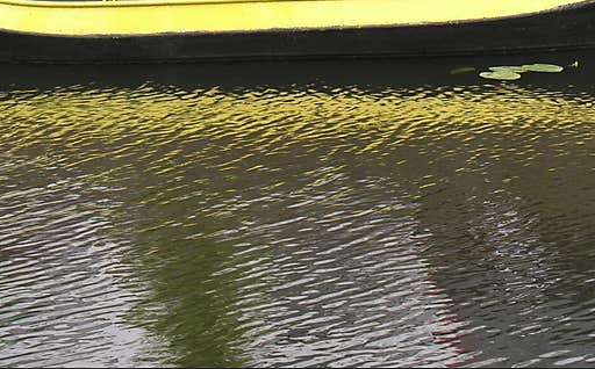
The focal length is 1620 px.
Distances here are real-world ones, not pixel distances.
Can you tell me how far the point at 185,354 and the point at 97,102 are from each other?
192 inches

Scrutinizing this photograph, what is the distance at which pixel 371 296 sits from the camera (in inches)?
330

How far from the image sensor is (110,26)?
13136mm

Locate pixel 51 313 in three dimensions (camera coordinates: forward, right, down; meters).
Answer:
(8.15, -1.24, 0.65)

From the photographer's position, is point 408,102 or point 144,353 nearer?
point 144,353

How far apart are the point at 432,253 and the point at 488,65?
4571 millimetres

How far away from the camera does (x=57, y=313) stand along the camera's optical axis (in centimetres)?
815

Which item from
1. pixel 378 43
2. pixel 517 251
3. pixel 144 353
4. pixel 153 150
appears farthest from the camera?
pixel 378 43

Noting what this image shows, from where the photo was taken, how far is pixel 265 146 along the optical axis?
11.0 meters

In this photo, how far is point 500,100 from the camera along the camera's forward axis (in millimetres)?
12241

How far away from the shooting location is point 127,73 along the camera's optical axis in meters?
13.2

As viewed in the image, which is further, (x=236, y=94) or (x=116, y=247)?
(x=236, y=94)

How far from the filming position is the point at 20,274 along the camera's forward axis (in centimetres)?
865

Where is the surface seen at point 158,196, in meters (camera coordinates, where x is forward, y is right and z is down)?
(10.00, -0.86, 0.08)

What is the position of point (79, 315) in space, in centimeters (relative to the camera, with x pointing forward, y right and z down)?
(816, -110, 66)

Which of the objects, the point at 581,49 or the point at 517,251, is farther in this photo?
the point at 581,49

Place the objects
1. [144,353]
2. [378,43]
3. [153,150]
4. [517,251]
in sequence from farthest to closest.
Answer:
1. [378,43]
2. [153,150]
3. [517,251]
4. [144,353]

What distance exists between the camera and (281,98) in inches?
486

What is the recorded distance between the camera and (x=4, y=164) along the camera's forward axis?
35.0 feet

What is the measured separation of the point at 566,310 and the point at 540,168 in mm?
2450

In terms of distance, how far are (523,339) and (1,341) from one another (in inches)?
99.1

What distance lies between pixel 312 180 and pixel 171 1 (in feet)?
11.2

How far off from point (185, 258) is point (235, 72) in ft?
14.4
